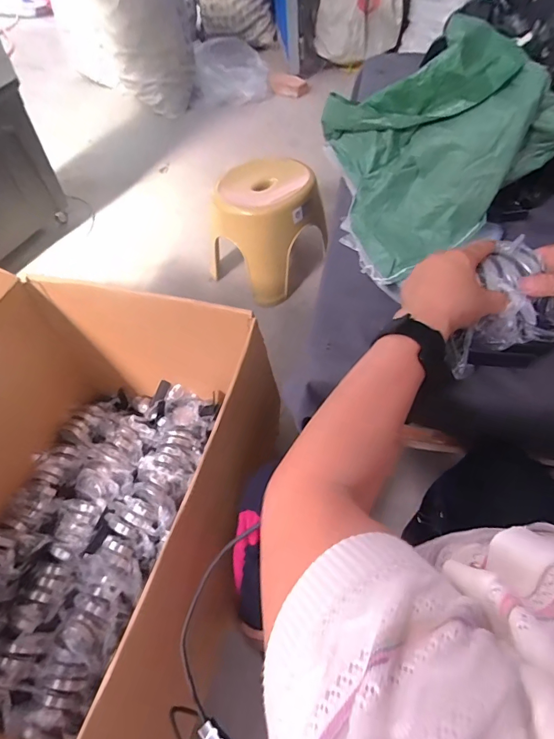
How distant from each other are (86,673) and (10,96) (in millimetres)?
1390

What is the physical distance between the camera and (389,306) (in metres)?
0.52

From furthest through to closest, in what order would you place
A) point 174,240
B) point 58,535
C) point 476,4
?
1. point 174,240
2. point 58,535
3. point 476,4

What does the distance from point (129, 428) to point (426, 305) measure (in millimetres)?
725

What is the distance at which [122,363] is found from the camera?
90.9cm

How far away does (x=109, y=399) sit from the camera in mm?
1034

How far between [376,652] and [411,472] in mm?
818

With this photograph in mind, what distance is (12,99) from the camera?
118.3 centimetres

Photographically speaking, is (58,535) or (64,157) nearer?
(58,535)

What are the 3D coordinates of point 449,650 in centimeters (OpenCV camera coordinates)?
(5.6, 9.2, 13.0)

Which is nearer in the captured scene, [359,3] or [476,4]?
[476,4]

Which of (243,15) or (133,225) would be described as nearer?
(133,225)

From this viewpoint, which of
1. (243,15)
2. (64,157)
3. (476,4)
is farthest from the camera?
(243,15)

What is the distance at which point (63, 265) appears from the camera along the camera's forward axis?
4.520 feet

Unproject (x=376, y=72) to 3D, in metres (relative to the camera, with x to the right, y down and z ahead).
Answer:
(0.234, -0.693, 1.000)

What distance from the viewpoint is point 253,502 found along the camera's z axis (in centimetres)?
66.0

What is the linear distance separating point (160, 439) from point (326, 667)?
0.81 meters

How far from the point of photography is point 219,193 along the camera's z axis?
107.9 centimetres

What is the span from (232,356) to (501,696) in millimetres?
781

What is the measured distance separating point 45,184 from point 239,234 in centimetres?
74.3

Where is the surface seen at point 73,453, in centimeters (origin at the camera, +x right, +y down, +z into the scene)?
(-43.6, 18.1, 89.4)

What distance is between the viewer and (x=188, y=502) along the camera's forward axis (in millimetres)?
611

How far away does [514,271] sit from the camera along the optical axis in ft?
1.41
